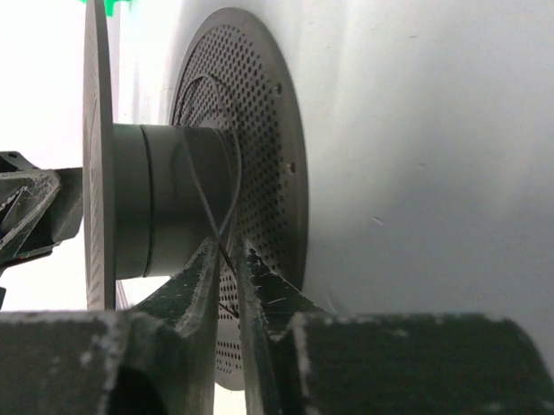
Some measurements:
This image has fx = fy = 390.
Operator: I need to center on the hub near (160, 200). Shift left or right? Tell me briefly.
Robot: The hub near (160, 200) lies to the gripper's left.
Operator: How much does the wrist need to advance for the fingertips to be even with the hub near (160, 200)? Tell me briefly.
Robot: The along-axis distance from the fingertips to the hub near (160, 200) works out to 1 inch.
